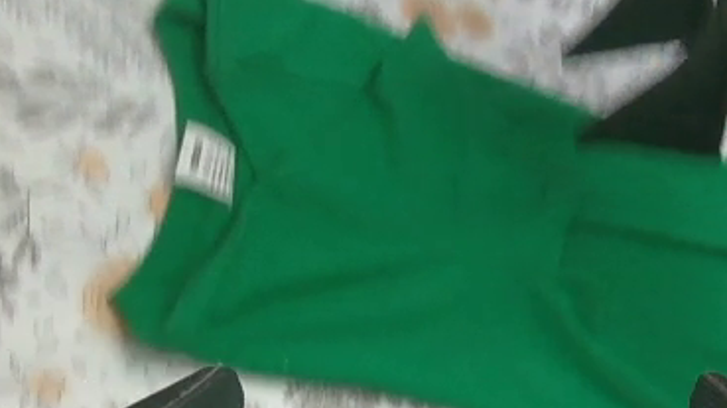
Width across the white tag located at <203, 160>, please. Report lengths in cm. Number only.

2.7

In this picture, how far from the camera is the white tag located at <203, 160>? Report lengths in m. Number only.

0.388

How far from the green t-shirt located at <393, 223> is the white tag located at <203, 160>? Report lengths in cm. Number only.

10.7

